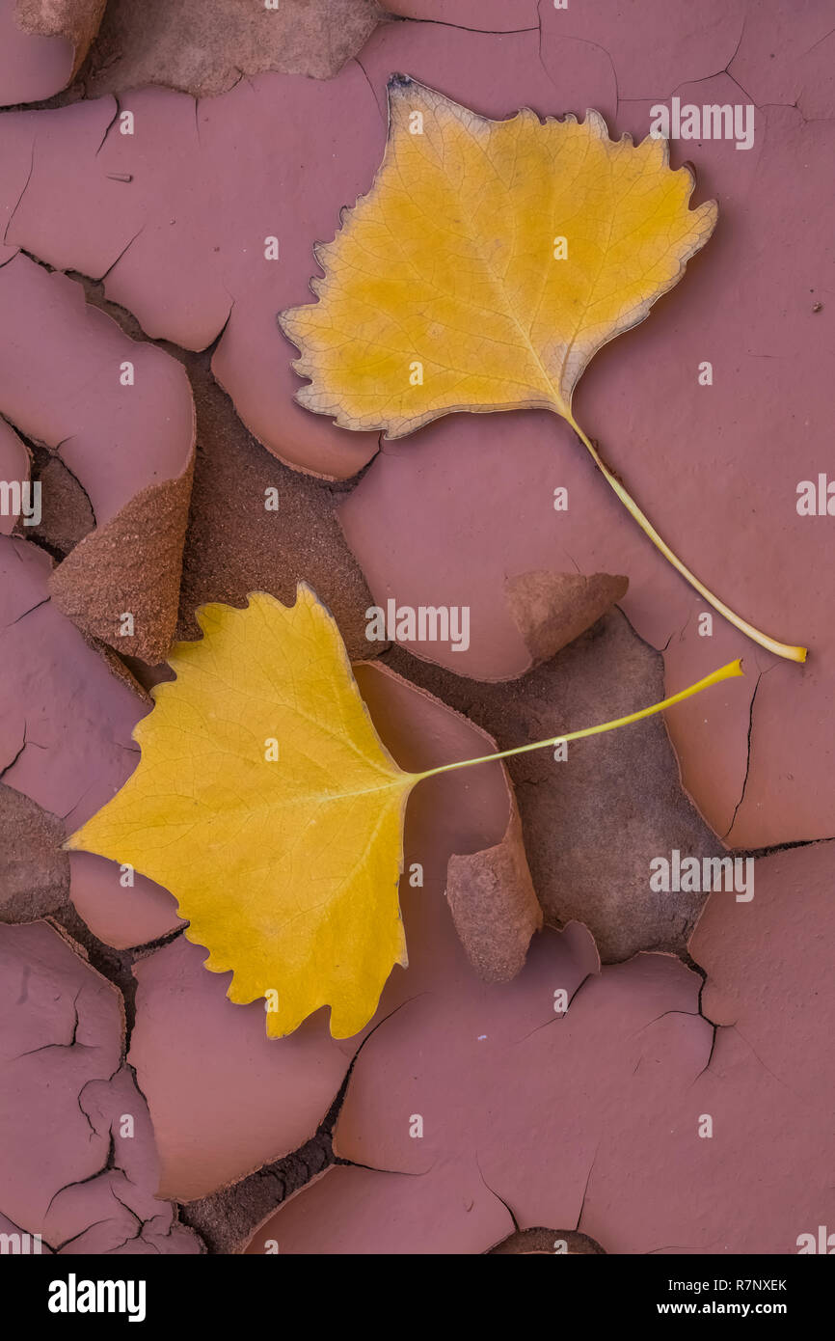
Roughly how far is the smaller yellow leaf at (490, 263) from the leaf stem at (597, 731) in the actual scene? roughly 70mm
wondering how long the leaf stem at (597, 731) is roughly 50mm
Could a parallel gripper set to 30mm close around the large yellow leaf at (279, 810)? no
What's the z-distance of the smaller yellow leaf at (490, 263) from the camera? roughly 184mm
narrower than 100mm, the smaller yellow leaf at (490, 263)? yes
Estimate the distance from the camera to the leaf stem at (597, 731). roughly 185mm
